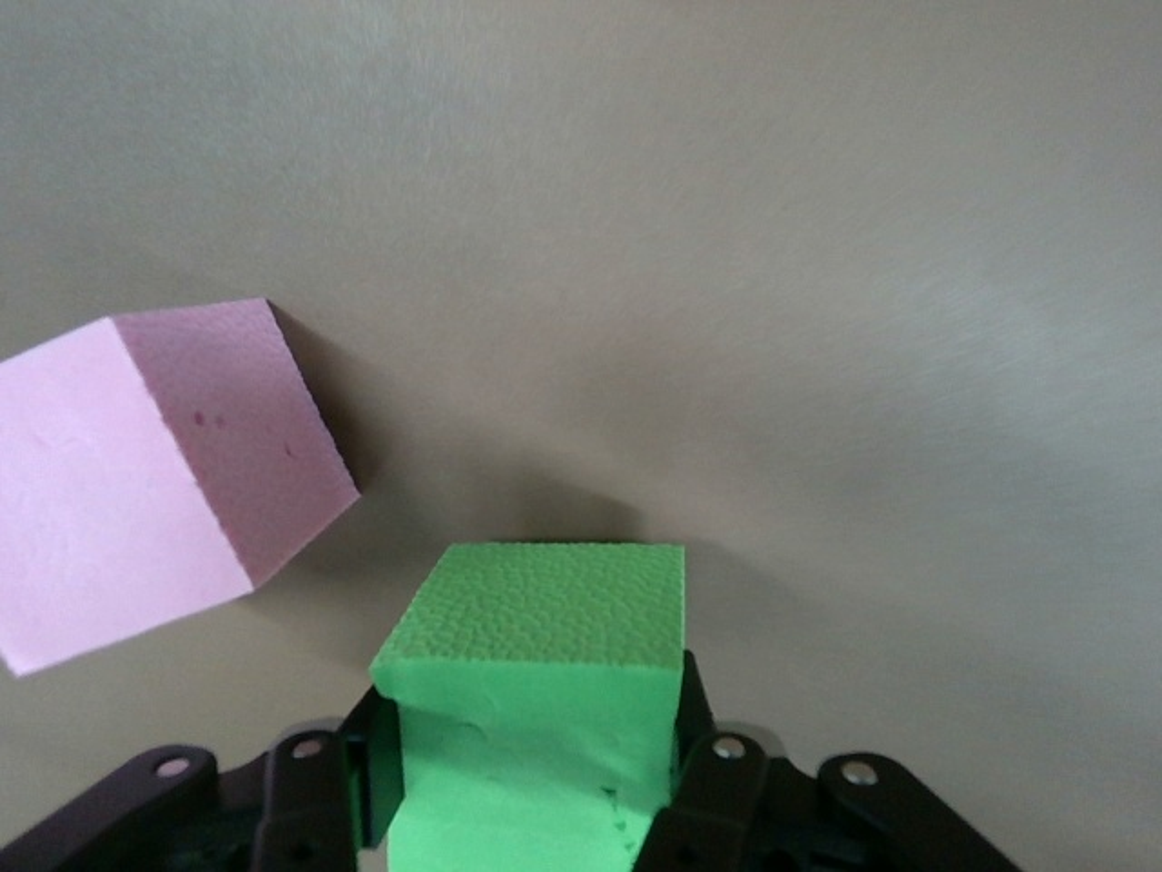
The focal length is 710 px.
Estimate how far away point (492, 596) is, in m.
0.151
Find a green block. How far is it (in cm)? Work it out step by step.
Location: (531, 663)
Edge pixels: (400, 707), (676, 707)
Size in the image = 676 − 400 = 276 px
Actual size ≈ 5.1 cm
Distance = focal length × actual size / size in the image = 710 × 5.1 / 276 = 13.1 cm
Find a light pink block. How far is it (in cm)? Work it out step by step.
Location: (171, 464)
Edge pixels: (87, 325), (193, 611)
Size in the image = √((193 − 87)² + (611 − 325)²) = 305 px
Actual size ≈ 6.0 cm
Distance = focal length × actual size / size in the image = 710 × 6.0 / 305 = 14.0 cm
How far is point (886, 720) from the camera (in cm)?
20.9
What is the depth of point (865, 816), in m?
0.098
